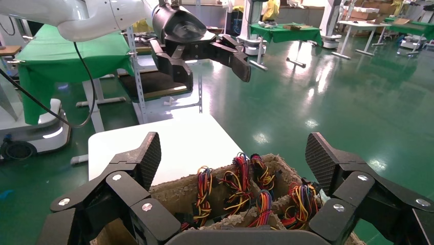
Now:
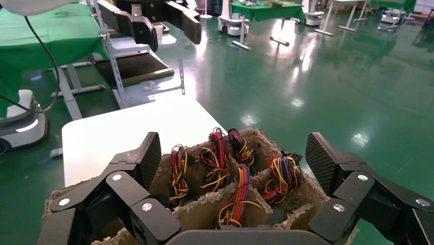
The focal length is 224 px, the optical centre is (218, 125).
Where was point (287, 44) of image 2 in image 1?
[304, 65]
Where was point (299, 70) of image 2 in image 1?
[314, 92]
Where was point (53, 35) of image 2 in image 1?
[87, 52]
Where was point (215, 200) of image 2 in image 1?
[237, 222]
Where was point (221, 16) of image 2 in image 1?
[240, 36]
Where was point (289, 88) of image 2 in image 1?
[304, 109]
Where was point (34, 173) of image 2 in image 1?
[54, 178]
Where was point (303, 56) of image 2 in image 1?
[319, 78]
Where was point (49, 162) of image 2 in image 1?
[69, 168]
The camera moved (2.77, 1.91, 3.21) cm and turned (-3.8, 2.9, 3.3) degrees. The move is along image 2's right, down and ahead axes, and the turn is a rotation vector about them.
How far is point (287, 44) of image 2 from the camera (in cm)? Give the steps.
In image 1: (304, 65)
Lens distortion: small
Corrected for the turn = (304, 65) rotated by (3.8, -2.9, -3.3) degrees = (289, 45)
Shift in x = 289 - 287 = 2 px, too small to triangulate
Estimated depth ≈ 331.6 cm
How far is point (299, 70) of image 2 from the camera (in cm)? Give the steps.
In image 1: (314, 92)
Lens distortion: small
Corrected for the turn = (314, 92) rotated by (3.8, -2.9, -3.3) degrees = (300, 72)
Shift in y = 72 - 70 = 2 px, too small to triangulate
Estimated depth ≈ 262.0 cm
